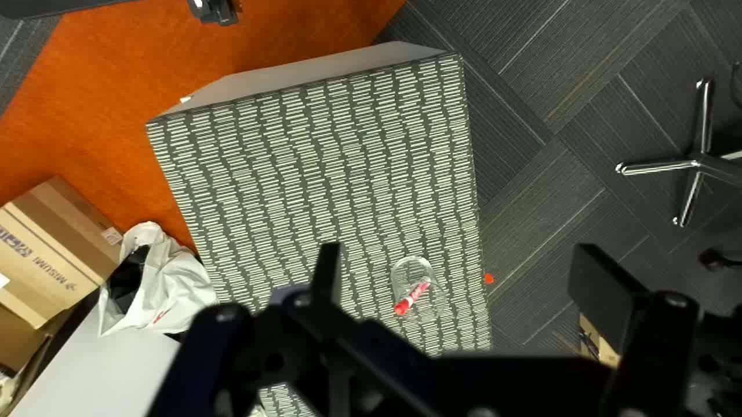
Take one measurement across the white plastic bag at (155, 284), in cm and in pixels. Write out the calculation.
Actual span ≈ 31.9 cm
Endpoints: (153, 222), (158, 332)
Apparent span = √((158 − 153)² + (332 − 222)²) = 110 px
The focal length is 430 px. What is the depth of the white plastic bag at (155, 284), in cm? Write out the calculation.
Distance = focal length × actual span ÷ apparent span = 430 × 31.9 ÷ 110 = 124.7 cm
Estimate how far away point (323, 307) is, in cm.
11.2
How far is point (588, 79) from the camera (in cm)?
121.8
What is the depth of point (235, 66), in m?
1.083
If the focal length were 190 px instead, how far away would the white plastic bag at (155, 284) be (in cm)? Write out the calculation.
Distance = focal length × actual span ÷ apparent span = 190 × 31.9 ÷ 110 = 55.1 cm
